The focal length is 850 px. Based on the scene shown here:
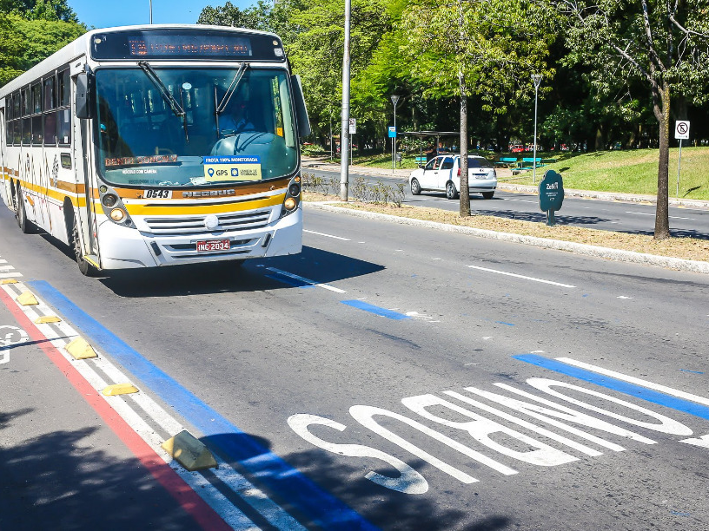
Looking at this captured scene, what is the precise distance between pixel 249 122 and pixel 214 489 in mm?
7374

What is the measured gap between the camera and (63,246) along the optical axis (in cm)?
1690

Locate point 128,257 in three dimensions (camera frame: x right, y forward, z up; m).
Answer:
(-2.95, 11.14, 0.11)

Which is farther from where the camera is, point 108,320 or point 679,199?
point 679,199

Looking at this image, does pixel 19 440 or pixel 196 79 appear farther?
pixel 196 79

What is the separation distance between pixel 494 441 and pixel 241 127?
6953 millimetres

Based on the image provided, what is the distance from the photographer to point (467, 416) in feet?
20.7

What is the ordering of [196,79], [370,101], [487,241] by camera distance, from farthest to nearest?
[370,101] → [487,241] → [196,79]

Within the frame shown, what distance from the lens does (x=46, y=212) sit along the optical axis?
15428mm

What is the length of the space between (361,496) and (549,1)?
1537cm

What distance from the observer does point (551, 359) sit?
26.3 feet

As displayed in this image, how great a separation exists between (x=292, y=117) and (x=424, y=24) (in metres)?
10.6

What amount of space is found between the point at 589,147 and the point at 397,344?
55565 mm

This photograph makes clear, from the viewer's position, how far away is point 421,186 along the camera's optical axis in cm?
3473

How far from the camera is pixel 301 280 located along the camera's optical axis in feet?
42.0

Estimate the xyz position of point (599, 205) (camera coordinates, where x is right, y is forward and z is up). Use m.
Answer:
(8.79, 30.61, 2.17)

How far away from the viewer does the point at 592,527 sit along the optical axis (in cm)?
448

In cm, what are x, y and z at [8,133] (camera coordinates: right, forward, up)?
(-809, 1999, 310)

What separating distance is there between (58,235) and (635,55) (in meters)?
11.8

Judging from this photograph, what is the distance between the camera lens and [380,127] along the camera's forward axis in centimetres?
7649

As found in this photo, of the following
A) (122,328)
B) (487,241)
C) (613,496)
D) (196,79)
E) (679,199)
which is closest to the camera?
(613,496)

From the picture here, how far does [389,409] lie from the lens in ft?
21.3

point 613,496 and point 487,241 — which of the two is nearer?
point 613,496
